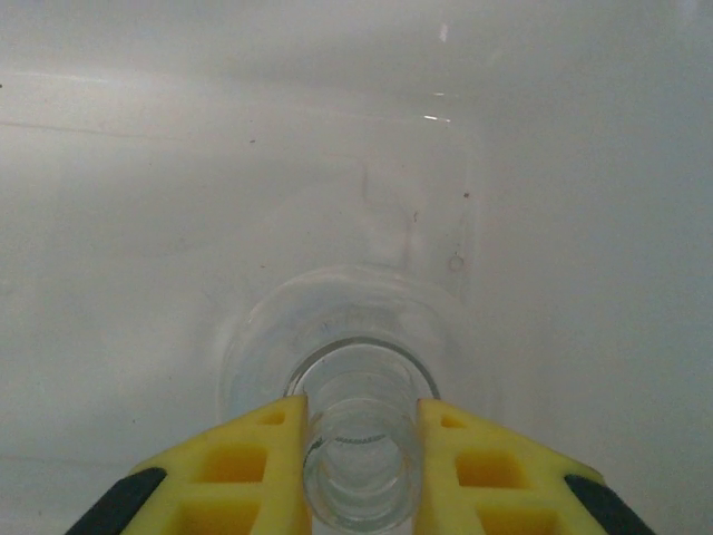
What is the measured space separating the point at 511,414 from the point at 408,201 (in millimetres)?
101

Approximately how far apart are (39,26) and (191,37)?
0.205 ft

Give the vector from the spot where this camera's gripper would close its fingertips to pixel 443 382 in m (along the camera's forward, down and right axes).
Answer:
(0.078, 0.011, 0.033)

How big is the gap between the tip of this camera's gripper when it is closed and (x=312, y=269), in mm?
96

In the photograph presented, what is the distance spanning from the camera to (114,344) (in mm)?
178

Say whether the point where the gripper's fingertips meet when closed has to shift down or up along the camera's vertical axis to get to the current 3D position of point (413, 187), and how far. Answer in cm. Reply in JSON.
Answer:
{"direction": "up", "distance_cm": 6.8}

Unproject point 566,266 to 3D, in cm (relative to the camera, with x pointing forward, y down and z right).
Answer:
(18.7, 0.0, 9.1)

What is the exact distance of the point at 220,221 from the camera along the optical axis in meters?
0.181

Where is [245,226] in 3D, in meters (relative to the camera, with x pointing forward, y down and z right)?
(0.182, -0.017, -0.046)

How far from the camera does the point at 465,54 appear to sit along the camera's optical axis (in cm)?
19.1

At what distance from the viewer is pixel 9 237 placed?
0.584 feet

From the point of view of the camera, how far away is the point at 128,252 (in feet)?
0.589

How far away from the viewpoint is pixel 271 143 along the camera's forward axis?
183 millimetres

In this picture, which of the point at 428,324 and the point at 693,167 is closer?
the point at 428,324

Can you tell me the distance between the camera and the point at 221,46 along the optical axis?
18.6 centimetres

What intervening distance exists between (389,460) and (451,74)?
0.541 ft

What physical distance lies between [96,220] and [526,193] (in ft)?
0.601

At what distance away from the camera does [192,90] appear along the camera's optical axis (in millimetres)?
182

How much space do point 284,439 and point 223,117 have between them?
151 millimetres

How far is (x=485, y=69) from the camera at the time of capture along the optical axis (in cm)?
19.0

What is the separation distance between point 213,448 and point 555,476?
0.169 feet

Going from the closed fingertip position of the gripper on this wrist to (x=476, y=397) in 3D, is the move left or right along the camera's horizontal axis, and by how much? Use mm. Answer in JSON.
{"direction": "right", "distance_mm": 48}

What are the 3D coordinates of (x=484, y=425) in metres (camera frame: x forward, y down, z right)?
(0.077, 0.028, 0.023)

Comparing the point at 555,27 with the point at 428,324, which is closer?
the point at 428,324
